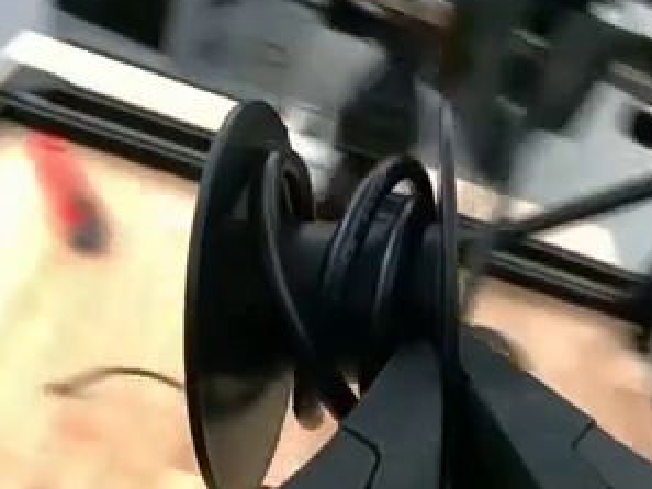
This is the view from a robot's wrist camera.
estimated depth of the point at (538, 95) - 0.279 m.
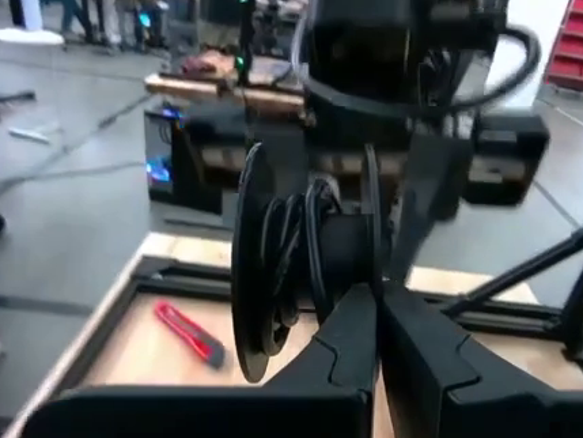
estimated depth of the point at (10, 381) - 1.535 m.
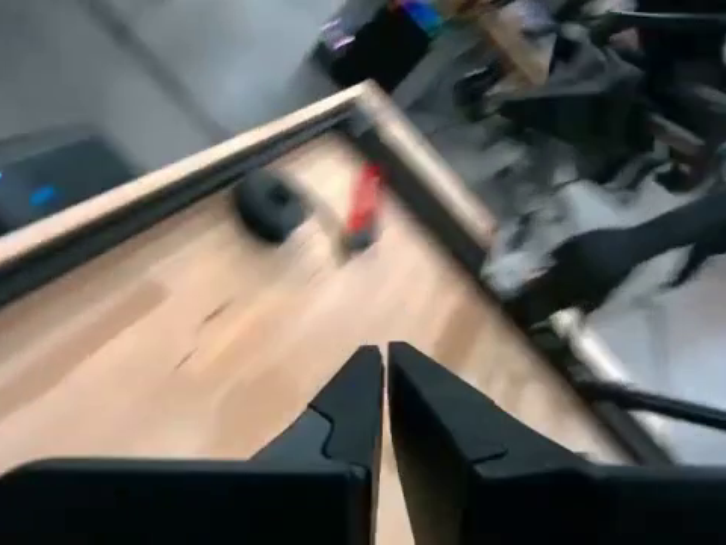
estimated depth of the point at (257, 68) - 2.086 m.
